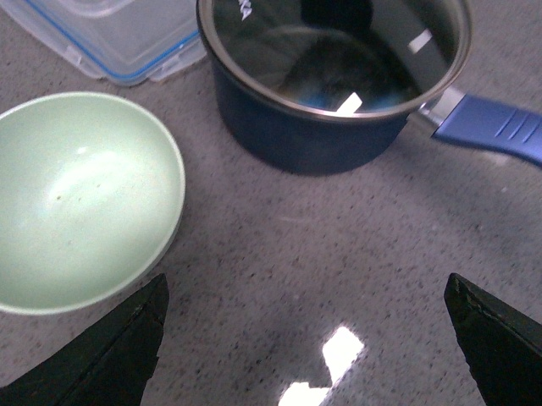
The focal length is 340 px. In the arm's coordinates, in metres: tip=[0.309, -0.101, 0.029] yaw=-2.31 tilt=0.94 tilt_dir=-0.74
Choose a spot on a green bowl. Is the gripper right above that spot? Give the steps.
Green bowl: pixel (93, 169)
Going straight down, the gripper lands at: (281, 322)
Gap right in the image ≈ -0.138 m
Gap up in the image ≈ 0.103 m
Image right, in the arm's axes = (cos(yaw), sin(yaw)) = (cos(-2.31), sin(-2.31)) = (-0.674, -0.739)
Image up, in the arm's axes = (-sin(yaw), cos(yaw)) = (0.739, -0.674)
Move = gap right × image right + gap up × image up = -0.138 × (-0.674, -0.739) + 0.103 × (0.739, -0.674) = (0.169, 0.033) m
Goal = tip + move = (0.309, -0.101) + (0.169, 0.033) = (0.478, -0.068) m
Length of the move = √(0.169² + 0.033²) = 0.172 m
Lined up (within 0.02 m)? 0.172 ≥ 0.02, so no
